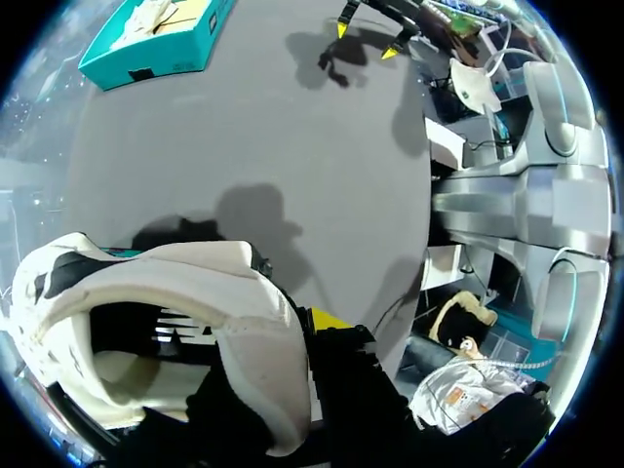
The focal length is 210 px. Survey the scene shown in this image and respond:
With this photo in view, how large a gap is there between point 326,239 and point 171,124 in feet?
1.34

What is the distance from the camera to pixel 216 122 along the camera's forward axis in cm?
33.7

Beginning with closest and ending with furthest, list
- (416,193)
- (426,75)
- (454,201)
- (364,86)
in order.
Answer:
(364,86)
(416,193)
(454,201)
(426,75)

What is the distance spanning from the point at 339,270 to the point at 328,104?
37.4 centimetres

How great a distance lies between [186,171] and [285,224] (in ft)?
0.73

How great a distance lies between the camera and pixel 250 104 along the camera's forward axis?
35.1 cm

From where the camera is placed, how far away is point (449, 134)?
0.80 meters

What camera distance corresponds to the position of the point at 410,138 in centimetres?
46.9

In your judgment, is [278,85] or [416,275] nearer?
[278,85]

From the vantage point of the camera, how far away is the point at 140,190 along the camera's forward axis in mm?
307

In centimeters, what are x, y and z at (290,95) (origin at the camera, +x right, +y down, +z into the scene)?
(-3.2, -29.5, 37.0)

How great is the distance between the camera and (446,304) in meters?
1.26

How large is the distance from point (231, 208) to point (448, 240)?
0.96m

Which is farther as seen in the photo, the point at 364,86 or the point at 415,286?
the point at 415,286

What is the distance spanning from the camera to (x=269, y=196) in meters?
0.39

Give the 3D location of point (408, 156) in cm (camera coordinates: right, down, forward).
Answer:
(27.2, -20.3, 47.1)

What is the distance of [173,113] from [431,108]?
6.619 feet

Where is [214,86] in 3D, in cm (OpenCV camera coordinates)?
(-18.9, -30.8, 32.1)

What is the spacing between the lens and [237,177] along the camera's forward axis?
0.36m

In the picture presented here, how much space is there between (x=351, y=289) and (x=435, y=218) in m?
0.63

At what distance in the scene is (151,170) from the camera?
30.9 cm

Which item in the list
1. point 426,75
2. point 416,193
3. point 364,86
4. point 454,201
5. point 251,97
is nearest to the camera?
point 251,97

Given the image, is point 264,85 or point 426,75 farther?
point 426,75
